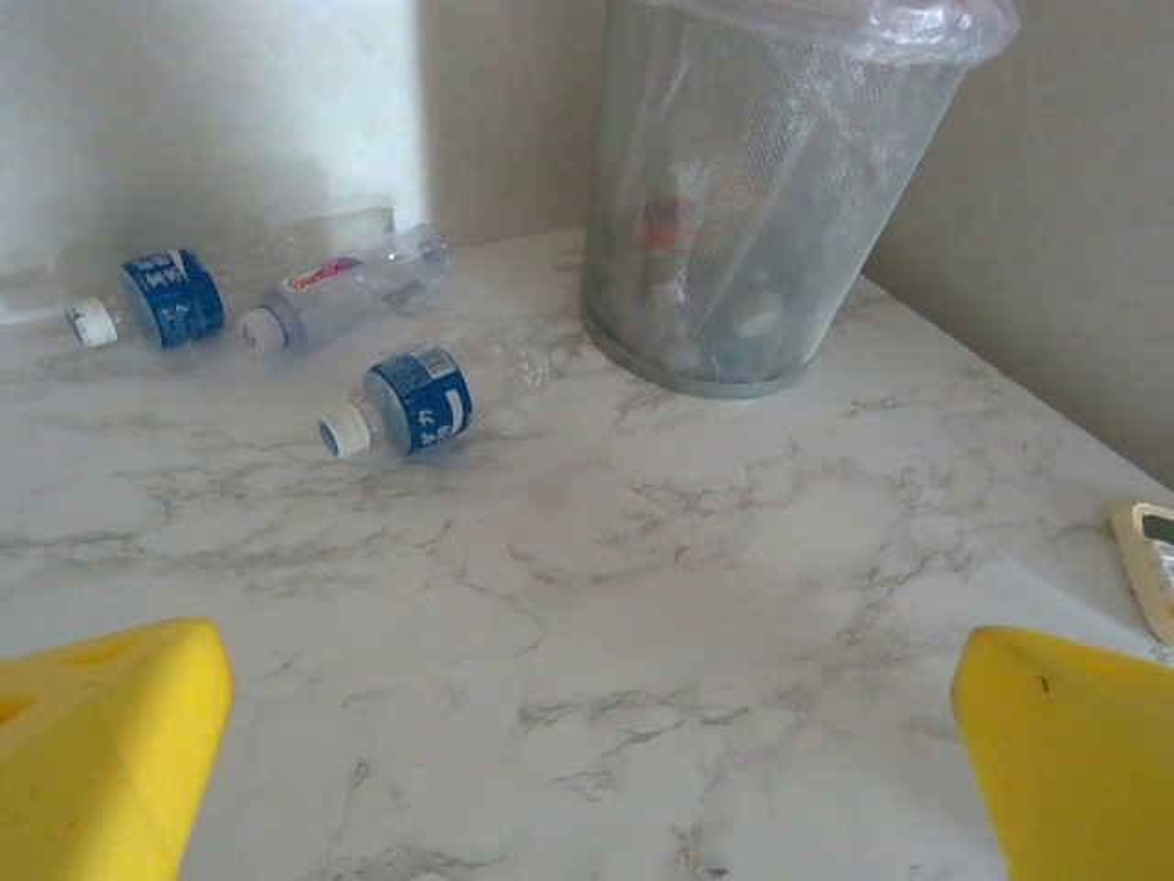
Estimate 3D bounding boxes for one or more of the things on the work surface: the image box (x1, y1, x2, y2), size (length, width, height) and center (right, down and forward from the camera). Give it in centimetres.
clear plastic bottle: [319, 318, 552, 459], [22.5, 7.9, 6.4], [-9.1, -5.1, 51.1] cm

